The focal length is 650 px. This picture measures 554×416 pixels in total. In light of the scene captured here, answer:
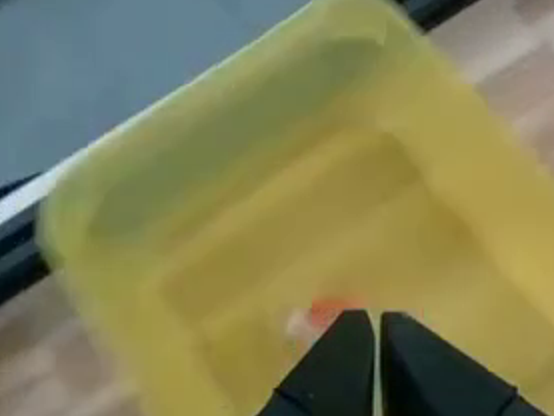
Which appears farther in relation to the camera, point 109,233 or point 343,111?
point 343,111

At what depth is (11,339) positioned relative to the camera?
10.18 inches

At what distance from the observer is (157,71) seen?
1.29 metres

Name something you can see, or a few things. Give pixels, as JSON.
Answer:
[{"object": "small orange sweet", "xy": [317, 321]}]

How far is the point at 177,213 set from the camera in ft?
0.80

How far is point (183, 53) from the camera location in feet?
4.24

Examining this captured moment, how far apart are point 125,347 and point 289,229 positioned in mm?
76

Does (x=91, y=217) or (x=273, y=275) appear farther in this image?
(x=273, y=275)

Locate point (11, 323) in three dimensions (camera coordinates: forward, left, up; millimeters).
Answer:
(261, 104, -46)

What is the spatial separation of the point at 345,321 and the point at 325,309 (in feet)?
0.45

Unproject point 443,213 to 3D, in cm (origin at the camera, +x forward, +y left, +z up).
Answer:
(24.0, -6.2, -0.2)

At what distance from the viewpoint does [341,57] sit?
0.22 metres

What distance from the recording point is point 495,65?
257 millimetres

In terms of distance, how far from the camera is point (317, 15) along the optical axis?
0.672ft

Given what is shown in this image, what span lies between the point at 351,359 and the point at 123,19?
1.37m

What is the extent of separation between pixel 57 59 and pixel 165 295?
1220 millimetres

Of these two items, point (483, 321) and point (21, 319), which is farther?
point (21, 319)

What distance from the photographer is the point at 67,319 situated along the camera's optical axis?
0.841 feet
